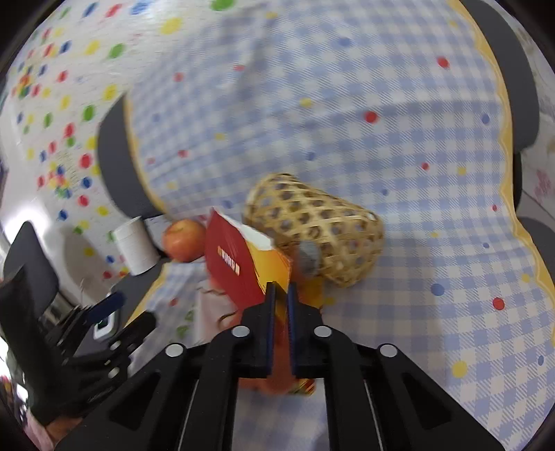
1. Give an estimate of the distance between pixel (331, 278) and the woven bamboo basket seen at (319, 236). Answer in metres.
0.040 meters
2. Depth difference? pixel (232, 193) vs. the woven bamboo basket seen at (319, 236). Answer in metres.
0.115 meters
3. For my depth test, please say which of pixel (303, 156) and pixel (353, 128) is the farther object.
Pixel (303, 156)
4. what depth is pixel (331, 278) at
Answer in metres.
0.177 meters
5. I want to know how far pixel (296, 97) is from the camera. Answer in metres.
0.203 meters
